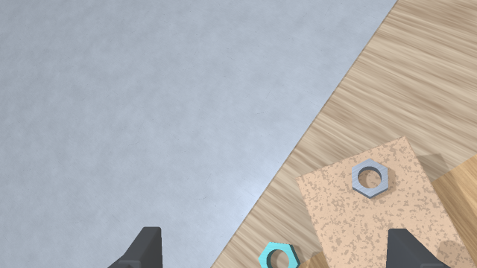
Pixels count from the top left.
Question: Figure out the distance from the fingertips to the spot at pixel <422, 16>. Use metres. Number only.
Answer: 0.246

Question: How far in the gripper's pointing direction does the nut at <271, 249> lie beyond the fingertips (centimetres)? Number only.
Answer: 10.2

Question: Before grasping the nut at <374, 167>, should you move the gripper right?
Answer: Yes.

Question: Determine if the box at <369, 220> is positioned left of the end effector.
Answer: No.

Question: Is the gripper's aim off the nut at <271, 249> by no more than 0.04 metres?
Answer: No.

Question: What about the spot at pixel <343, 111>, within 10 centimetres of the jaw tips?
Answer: No.

